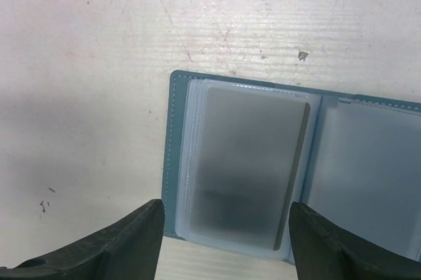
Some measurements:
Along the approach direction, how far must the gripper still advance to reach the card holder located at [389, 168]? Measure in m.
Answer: 0.010 m.
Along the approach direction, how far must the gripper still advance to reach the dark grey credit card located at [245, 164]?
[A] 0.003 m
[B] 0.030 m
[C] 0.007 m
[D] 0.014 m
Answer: B
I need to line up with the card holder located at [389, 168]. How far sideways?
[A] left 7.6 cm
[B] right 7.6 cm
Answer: B
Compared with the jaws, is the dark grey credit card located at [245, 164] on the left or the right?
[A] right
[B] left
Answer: A
